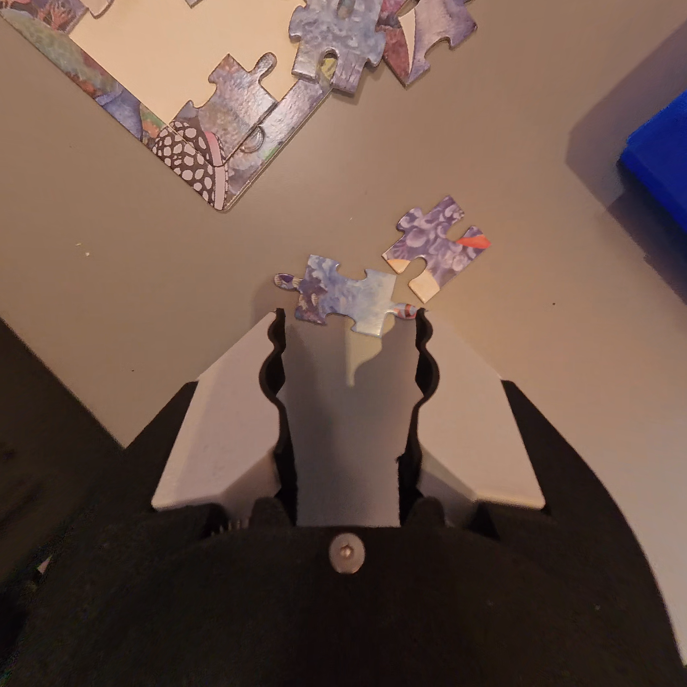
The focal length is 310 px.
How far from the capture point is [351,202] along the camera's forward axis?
161mm

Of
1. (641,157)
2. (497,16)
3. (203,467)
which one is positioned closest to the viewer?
(203,467)

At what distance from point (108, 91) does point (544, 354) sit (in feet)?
0.873

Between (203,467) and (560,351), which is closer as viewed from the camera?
(203,467)

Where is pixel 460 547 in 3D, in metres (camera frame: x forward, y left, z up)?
(0.050, -0.019, -0.033)

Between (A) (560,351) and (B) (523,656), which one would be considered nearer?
(B) (523,656)

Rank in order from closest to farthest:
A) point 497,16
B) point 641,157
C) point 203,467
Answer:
point 203,467 < point 641,157 < point 497,16

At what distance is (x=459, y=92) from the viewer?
15.6 centimetres

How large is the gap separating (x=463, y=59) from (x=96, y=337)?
0.241m

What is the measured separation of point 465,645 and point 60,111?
0.850ft

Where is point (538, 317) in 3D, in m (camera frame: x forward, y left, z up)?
(0.160, -0.104, 0.014)

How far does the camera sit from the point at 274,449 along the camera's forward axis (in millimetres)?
71

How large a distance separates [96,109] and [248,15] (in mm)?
92

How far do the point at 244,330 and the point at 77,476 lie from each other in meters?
0.105

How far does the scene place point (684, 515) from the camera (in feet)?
0.531

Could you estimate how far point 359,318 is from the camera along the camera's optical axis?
16.3 centimetres

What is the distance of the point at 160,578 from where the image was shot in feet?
0.155

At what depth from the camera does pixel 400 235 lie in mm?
162

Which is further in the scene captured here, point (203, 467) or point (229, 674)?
point (203, 467)

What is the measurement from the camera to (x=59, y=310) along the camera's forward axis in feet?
0.550

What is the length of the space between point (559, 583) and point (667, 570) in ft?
0.657

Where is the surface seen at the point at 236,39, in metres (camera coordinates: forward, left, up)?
(0.158, 0.055, 0.156)

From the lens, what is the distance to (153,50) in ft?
0.523
